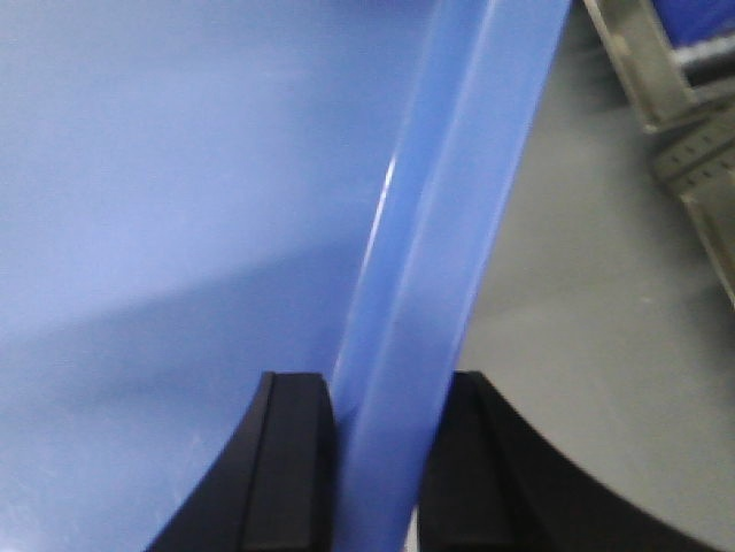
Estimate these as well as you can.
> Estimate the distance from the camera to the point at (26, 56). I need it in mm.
Its depth is about 180 millimetres.
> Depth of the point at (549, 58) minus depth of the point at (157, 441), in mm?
Just about -58 millimetres.
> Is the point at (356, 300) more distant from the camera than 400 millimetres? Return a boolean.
False
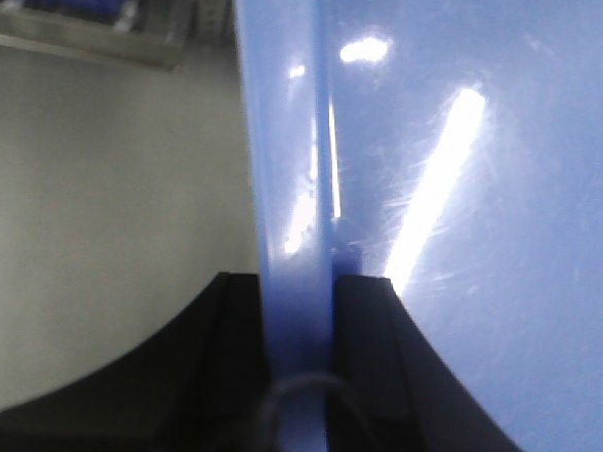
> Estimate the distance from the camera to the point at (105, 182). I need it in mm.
Its depth is about 991 millimetres.
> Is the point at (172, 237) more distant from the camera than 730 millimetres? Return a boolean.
True
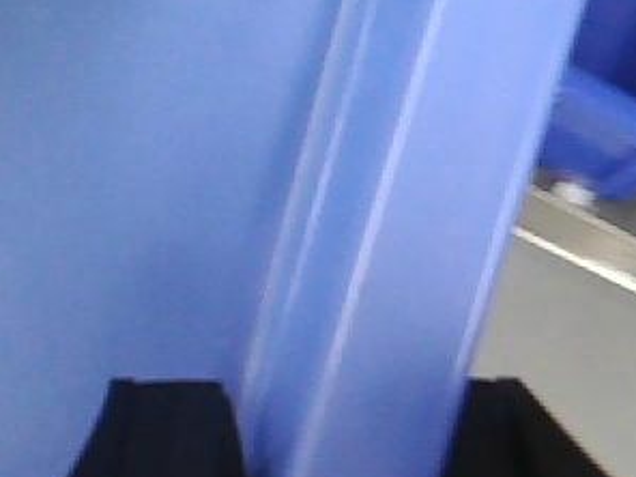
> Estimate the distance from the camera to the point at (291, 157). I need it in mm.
Its depth is about 168 millimetres.
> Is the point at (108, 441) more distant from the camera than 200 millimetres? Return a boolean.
False
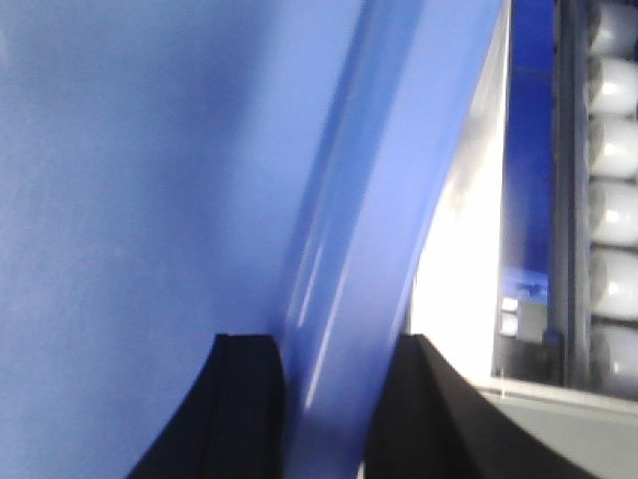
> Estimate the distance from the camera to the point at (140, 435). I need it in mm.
Its depth is about 157 millimetres.
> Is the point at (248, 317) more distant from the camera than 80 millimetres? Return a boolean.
True
